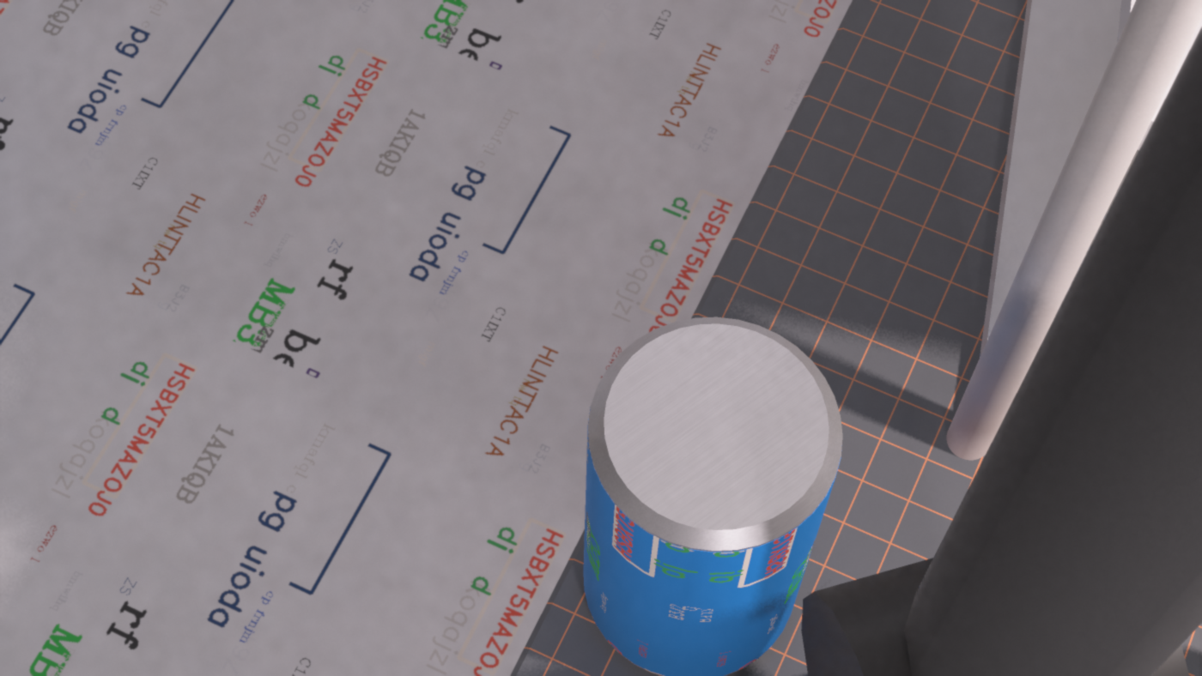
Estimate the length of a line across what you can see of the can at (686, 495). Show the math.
True size ~ 6.5 cm
Edges: (585, 493), (827, 500)
Apparent size = sqrt((827 - 585)**2 + (500 - 493)**2) = 242 px
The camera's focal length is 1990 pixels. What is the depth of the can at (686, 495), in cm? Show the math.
Depth = focal length * true size / apparent size = 1990 * 6.5 / 242 = 53.5 cm
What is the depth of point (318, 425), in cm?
138.7
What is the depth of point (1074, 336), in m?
0.294
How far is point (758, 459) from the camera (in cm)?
50.7
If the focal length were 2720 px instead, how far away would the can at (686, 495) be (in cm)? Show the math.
Depth = focal length * true size / apparent size = 2720 * 6.5 / 242 = 73.1 cm
